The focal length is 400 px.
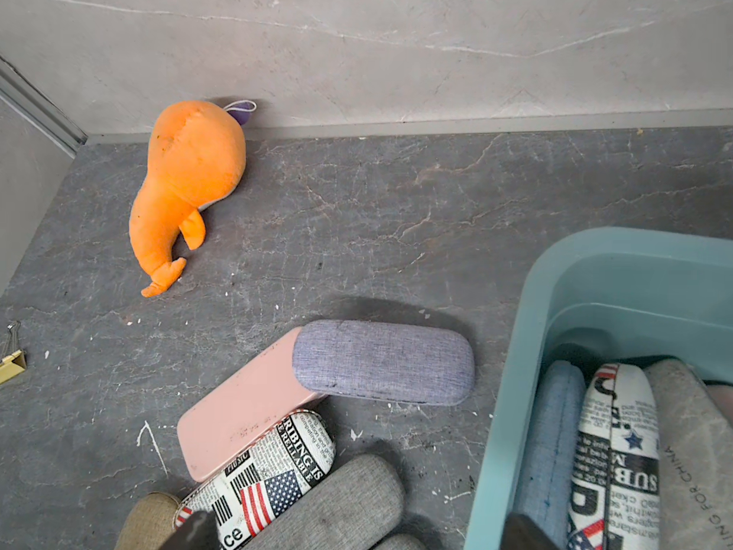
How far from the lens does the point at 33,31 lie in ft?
1.81

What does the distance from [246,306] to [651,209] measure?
1.379 ft

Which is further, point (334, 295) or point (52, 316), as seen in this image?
point (52, 316)

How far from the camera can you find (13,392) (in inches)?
19.66

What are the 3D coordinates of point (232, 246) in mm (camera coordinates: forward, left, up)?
(497, 168, 31)

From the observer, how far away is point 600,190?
397 millimetres

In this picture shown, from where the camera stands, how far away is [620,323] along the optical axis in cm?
23.7

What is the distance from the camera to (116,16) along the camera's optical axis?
1.635 ft

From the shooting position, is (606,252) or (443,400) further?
(443,400)

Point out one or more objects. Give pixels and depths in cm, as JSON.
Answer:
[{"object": "tub", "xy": [677, 256], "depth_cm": 18.3}]

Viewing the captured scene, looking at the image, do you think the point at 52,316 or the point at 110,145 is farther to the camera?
the point at 110,145

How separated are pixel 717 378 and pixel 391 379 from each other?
0.22m

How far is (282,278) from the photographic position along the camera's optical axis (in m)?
0.46

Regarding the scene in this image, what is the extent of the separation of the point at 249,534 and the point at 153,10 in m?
0.53

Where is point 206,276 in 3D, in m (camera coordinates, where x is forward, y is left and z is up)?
(0.488, 0.197, -0.003)

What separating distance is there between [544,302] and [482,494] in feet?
0.29

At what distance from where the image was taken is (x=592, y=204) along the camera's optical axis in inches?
15.47

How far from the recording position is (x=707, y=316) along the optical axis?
20.6 centimetres
